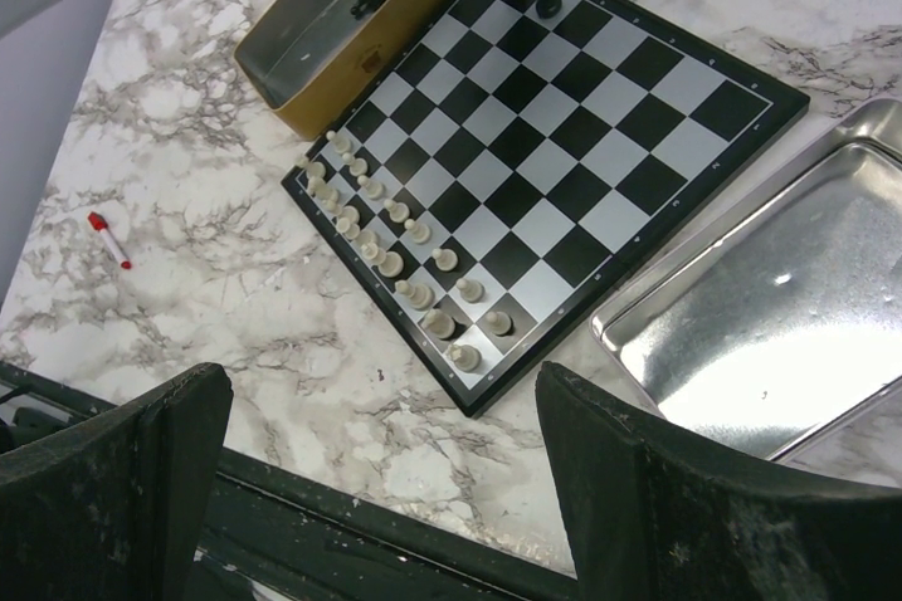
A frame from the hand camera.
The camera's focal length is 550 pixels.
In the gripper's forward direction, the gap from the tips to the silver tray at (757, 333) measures 105 millimetres.
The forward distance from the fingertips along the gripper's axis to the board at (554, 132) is 261 millimetres.
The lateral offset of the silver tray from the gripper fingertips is 211 millimetres to the right.
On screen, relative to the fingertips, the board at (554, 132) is higher.
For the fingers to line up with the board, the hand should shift 116 millimetres to the right.
